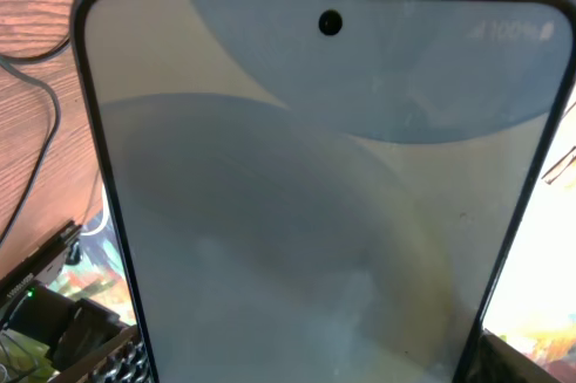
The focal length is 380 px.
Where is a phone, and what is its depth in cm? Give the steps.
Position in the image: (323, 129)
Edge pixels: (112, 210), (522, 210)
Size in pixels = 522 − 112 = 410 px
Real size ≈ 7.4 cm
Depth = focal length × real size ÷ size in pixels = 380 × 7.4 ÷ 410 = 6.9 cm
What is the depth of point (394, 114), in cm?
6.1
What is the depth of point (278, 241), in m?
0.073
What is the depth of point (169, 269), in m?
0.075
